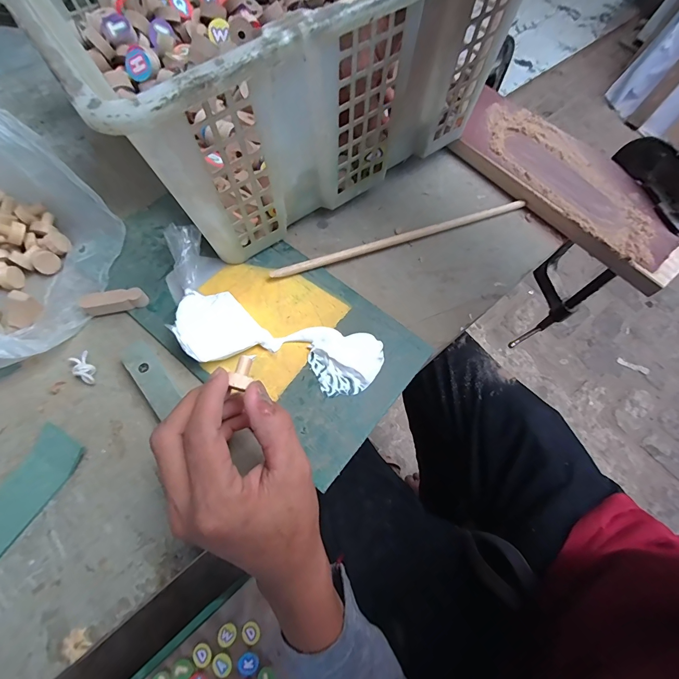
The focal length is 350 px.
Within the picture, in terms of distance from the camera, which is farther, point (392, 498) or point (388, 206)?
point (392, 498)

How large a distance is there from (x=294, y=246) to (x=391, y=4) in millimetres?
187

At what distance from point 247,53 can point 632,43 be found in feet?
8.83

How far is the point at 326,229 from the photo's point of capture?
1.155 ft

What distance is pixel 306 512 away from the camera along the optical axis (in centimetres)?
20.7

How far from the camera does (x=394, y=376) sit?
11.16 inches

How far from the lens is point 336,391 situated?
0.28 meters

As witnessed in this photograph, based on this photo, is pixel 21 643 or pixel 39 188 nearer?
pixel 21 643

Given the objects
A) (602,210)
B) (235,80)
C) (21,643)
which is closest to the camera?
(235,80)

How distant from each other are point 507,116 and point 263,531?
47.7cm

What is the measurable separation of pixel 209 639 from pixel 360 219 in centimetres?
69.2

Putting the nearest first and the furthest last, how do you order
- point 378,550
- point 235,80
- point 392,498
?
point 235,80
point 378,550
point 392,498

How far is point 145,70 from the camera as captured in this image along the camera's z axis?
0.37 m

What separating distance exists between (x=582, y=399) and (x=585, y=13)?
217.3 cm

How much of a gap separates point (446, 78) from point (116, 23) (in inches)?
14.35

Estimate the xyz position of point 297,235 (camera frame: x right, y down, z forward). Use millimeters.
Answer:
(-42, -103, 344)

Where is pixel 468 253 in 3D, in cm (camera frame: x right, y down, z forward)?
(12.7, -8.5, 34.3)

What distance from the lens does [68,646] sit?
0.21 meters

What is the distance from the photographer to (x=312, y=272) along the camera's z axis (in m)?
0.32

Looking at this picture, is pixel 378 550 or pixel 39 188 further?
pixel 378 550

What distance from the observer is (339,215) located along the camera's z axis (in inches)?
14.14

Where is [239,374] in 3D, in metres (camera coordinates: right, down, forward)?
(-0.061, 0.021, 0.212)

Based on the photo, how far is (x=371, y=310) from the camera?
310 mm
